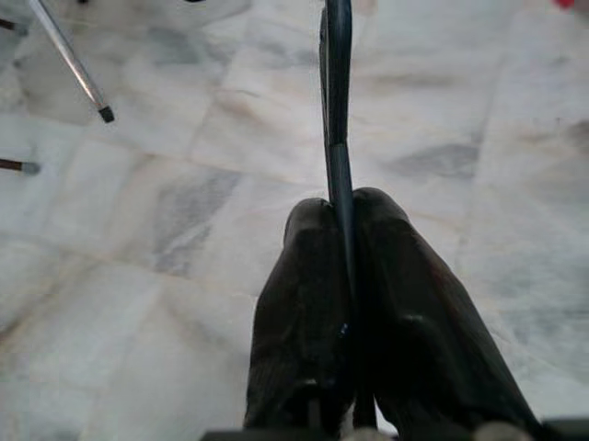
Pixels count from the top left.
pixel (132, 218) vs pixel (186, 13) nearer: pixel (132, 218)
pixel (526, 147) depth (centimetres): 79.2
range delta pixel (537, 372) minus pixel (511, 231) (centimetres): -11.9
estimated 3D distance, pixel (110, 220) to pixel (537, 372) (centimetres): 85.9
